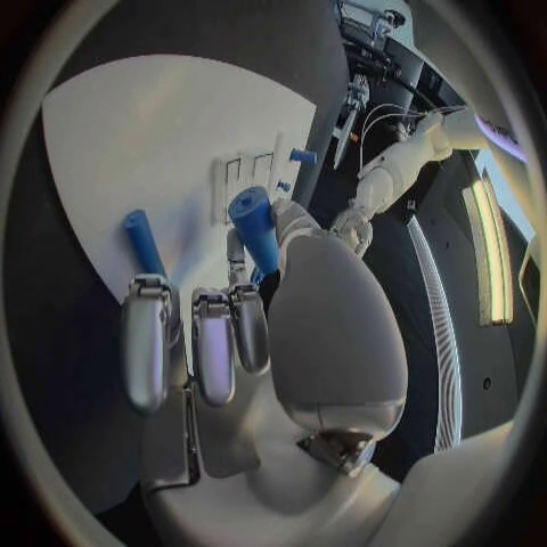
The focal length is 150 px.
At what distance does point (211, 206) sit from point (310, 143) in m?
0.32

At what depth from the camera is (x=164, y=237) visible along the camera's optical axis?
10.2 centimetres

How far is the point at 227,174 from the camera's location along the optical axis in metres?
0.12

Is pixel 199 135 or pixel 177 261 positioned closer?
pixel 199 135

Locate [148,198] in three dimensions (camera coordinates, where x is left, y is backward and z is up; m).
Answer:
(0.077, -0.076, 0.038)

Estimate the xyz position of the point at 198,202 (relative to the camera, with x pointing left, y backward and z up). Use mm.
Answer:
(61, -119, 49)

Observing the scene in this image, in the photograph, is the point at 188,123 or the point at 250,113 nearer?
the point at 188,123

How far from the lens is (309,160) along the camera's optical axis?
0.22 metres

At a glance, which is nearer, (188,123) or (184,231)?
(188,123)

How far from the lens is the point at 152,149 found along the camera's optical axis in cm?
6.3

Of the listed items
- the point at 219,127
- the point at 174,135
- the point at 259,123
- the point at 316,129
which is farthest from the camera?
the point at 316,129

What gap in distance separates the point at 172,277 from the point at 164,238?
0.04 meters

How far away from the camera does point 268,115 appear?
13.8 centimetres

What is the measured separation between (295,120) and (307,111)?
1.99 inches

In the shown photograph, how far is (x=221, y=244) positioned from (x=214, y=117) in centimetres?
11.6

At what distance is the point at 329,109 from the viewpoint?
0.33 meters

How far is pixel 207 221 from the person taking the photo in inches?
5.57

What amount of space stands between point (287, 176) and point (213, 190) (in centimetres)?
19.1

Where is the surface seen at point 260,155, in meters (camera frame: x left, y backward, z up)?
(0.009, -0.137, 0.095)

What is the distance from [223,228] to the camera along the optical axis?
0.565 ft

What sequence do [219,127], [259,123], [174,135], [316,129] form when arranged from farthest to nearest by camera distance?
1. [316,129]
2. [259,123]
3. [219,127]
4. [174,135]

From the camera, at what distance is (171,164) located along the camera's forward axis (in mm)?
80

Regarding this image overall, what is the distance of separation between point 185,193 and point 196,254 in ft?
0.19
